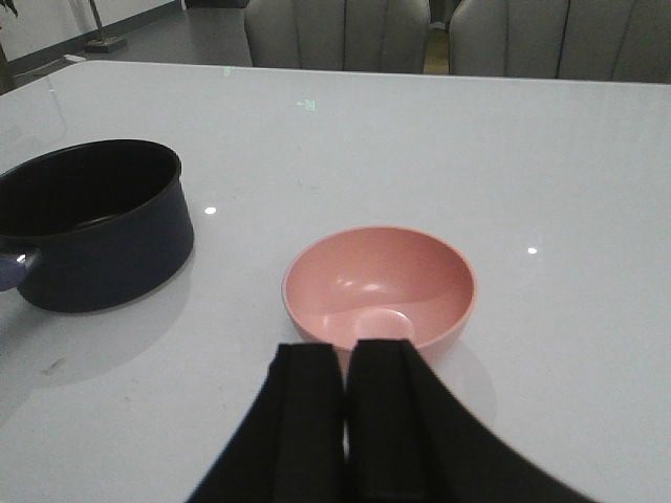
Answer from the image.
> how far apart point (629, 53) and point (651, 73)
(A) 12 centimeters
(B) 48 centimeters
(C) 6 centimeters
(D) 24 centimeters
(C) 6 centimeters
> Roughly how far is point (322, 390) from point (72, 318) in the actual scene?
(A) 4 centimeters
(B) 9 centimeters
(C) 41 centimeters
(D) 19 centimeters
(C) 41 centimeters
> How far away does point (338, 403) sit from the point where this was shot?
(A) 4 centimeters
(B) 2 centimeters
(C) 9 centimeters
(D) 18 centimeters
(C) 9 centimeters
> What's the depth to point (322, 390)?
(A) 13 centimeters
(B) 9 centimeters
(B) 9 centimeters
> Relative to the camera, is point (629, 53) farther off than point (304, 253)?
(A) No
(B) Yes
(B) Yes
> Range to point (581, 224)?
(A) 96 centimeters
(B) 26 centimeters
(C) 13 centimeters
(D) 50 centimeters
(D) 50 centimeters
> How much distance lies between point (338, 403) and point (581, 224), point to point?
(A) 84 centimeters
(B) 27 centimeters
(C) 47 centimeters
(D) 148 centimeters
(C) 47 centimeters
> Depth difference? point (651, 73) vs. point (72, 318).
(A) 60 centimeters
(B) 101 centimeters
(A) 60 centimeters
